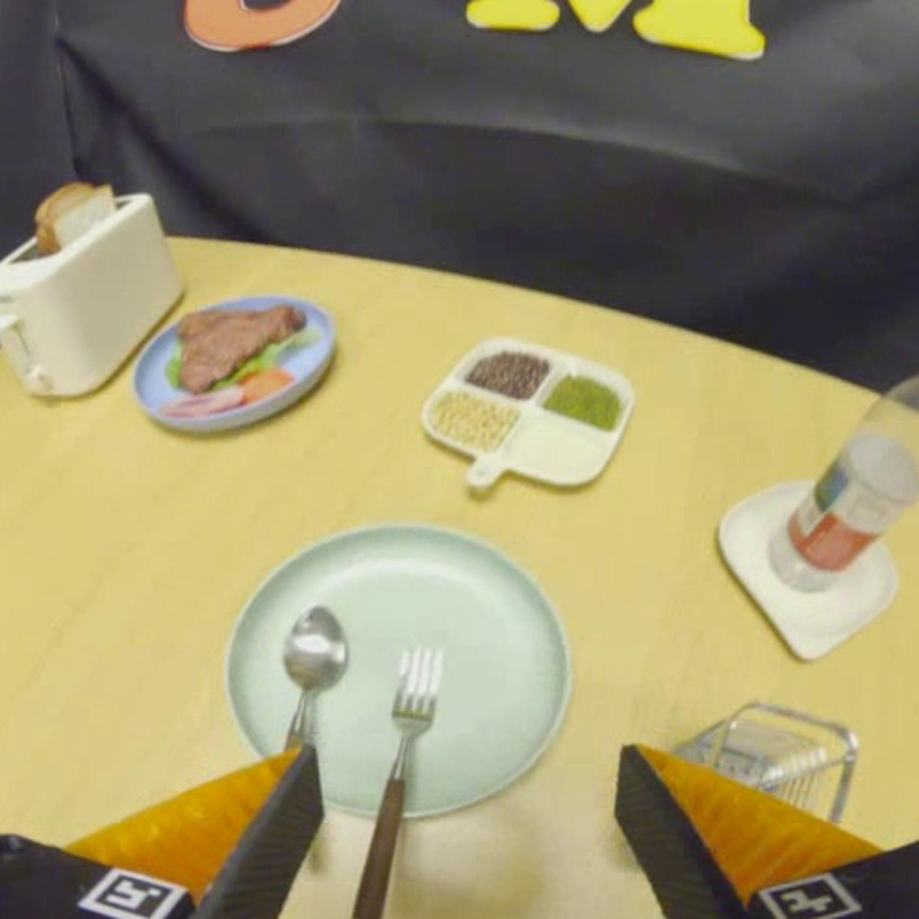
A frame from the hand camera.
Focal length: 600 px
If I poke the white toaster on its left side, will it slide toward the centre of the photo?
Yes
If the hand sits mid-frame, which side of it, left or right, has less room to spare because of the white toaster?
Left
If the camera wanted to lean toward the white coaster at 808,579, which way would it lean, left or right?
Right
